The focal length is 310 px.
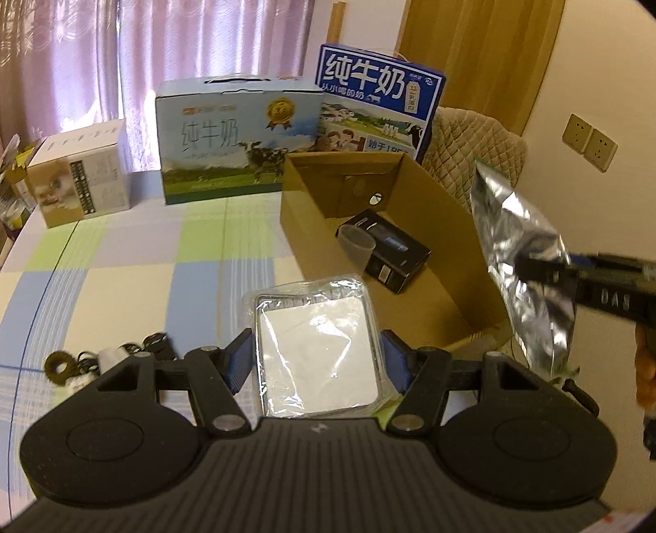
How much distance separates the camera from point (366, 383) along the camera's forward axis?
13.0 cm

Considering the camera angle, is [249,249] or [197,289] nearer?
[197,289]

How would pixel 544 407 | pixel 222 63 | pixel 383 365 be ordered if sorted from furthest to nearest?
pixel 222 63 > pixel 383 365 > pixel 544 407

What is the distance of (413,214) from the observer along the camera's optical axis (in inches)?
19.77

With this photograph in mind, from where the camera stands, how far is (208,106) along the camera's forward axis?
0.400 meters

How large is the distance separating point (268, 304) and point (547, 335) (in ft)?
0.608

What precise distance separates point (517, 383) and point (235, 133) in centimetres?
49.2

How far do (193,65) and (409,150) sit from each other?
3.687 feet

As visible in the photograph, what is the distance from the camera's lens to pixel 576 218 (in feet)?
2.005

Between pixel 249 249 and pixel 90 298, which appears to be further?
pixel 249 249

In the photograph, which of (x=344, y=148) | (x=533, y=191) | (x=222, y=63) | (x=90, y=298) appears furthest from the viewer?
(x=222, y=63)

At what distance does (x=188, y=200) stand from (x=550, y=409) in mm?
559

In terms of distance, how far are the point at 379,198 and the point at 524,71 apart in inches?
24.00

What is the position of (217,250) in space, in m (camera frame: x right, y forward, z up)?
(-0.153, 0.440, 0.017)

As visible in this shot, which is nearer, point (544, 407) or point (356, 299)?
point (544, 407)

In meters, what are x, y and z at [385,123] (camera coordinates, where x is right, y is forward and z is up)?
(0.120, 0.511, 0.252)

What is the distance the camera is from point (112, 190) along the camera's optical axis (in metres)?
0.427

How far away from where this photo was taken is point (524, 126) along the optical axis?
2.349 feet

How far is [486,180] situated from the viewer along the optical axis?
197mm

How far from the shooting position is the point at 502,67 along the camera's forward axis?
0.566 m

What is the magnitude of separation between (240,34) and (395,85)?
98.6 cm

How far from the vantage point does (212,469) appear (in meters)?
0.045

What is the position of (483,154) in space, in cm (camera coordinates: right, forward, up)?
(43.3, 69.2, 28.4)
